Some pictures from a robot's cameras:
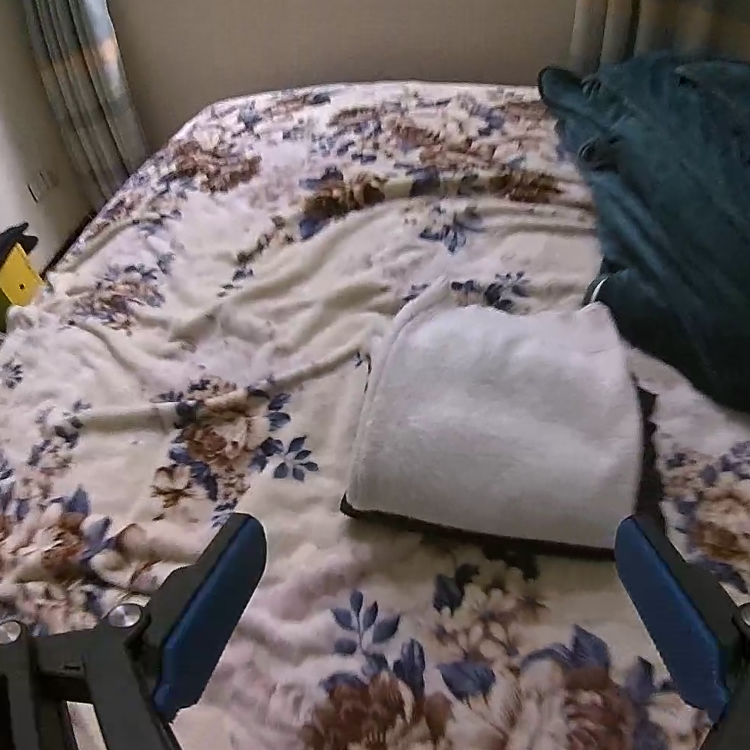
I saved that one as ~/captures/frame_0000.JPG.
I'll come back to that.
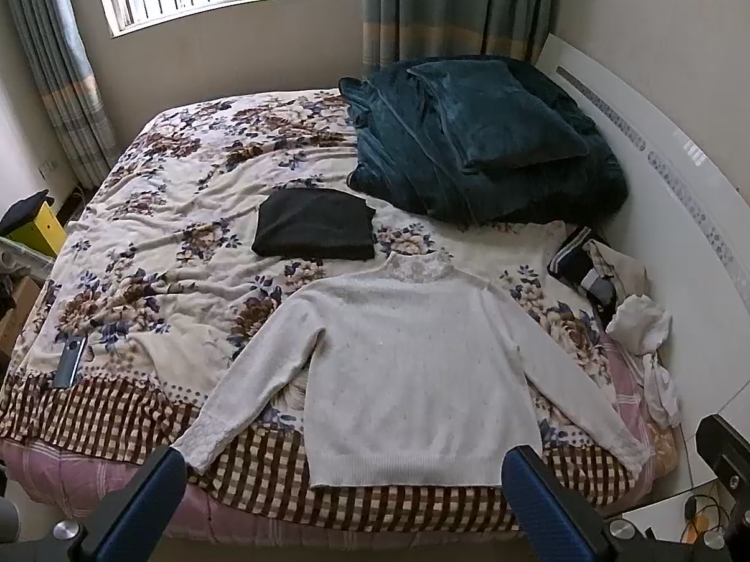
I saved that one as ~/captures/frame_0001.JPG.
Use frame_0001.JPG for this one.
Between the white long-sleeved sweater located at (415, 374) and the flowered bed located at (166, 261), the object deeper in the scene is the flowered bed.
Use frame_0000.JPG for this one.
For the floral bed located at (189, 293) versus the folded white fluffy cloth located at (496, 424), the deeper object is the floral bed.
